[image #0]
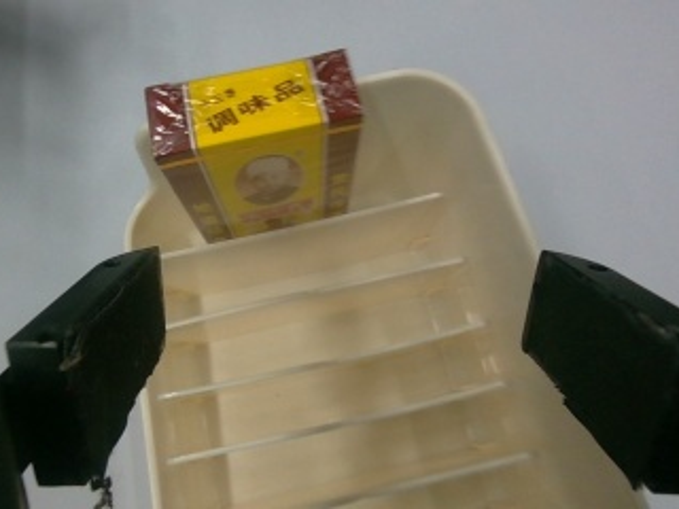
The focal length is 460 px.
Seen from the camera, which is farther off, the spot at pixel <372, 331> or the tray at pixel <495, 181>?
spot at pixel <372, 331>
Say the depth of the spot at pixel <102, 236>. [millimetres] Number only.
244
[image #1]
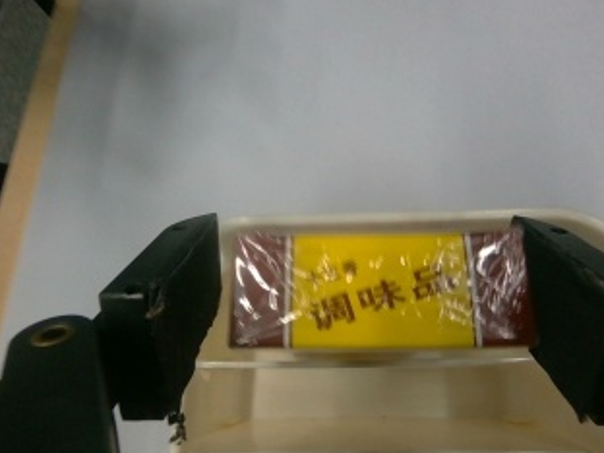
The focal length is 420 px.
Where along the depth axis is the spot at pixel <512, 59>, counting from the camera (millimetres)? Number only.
246
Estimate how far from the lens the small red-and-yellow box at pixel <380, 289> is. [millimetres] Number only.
82
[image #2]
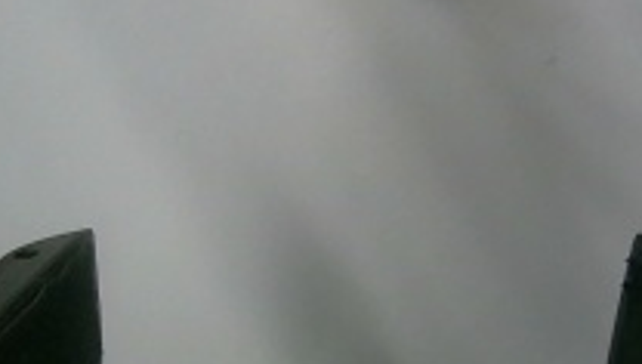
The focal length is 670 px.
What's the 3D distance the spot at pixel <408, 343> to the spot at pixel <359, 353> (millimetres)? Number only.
13
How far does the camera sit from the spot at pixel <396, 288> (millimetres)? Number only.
182
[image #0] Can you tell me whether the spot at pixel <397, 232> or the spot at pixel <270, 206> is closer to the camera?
spot at pixel <270, 206>
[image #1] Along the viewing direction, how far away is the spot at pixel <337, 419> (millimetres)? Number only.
192
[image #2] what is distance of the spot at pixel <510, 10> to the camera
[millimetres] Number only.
195
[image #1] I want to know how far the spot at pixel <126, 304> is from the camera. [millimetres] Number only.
68
